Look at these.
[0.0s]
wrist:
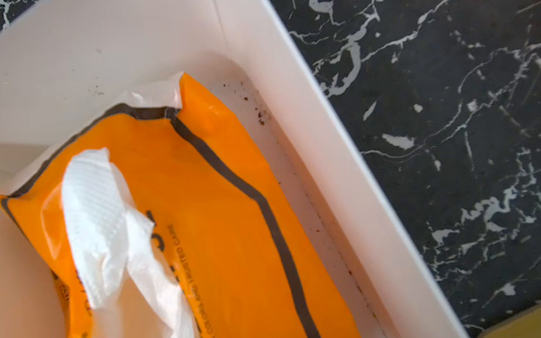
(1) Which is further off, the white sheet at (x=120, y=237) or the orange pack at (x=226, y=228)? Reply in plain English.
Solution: Out of the white sheet at (x=120, y=237) and the orange pack at (x=226, y=228), the one further from the camera is the orange pack.
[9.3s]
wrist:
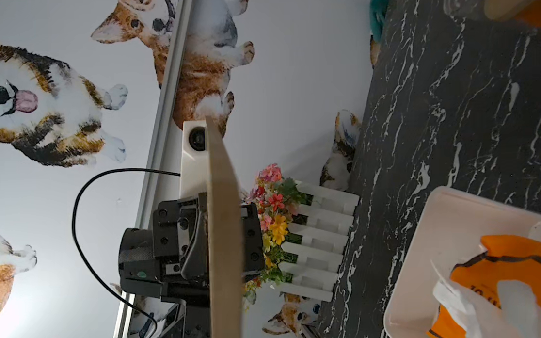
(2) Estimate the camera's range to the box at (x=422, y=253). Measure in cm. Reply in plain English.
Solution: The camera is separated from the box at (x=422, y=253) by 30cm.
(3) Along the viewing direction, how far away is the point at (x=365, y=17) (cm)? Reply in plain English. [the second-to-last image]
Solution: The point at (x=365, y=17) sits 20cm from the camera.
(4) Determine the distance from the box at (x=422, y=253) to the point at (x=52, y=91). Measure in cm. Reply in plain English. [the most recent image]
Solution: As the crow flies, the box at (x=422, y=253) to the point at (x=52, y=91) is 76cm.
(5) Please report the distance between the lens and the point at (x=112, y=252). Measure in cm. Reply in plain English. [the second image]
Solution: The point at (x=112, y=252) sits 68cm from the camera.
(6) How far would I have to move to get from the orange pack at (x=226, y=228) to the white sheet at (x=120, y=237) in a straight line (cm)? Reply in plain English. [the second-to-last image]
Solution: The distance of the orange pack at (x=226, y=228) from the white sheet at (x=120, y=237) is about 4cm.
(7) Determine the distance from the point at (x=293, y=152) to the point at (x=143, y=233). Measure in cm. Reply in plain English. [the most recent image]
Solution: Measured point to point, the point at (x=293, y=152) and the point at (x=143, y=233) are 46cm apart.
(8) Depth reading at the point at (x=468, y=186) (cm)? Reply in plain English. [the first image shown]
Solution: The point at (x=468, y=186) lies at roughly 17cm from the camera.
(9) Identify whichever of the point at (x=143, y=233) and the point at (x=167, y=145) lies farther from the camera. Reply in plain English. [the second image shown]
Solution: Of the point at (x=143, y=233) and the point at (x=167, y=145), the more distant from the viewpoint is the point at (x=167, y=145).
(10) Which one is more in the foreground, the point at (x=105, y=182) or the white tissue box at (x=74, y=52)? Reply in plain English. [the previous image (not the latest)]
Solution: The point at (x=105, y=182) and the white tissue box at (x=74, y=52) differ in depth, and the closer of them is the point at (x=105, y=182).
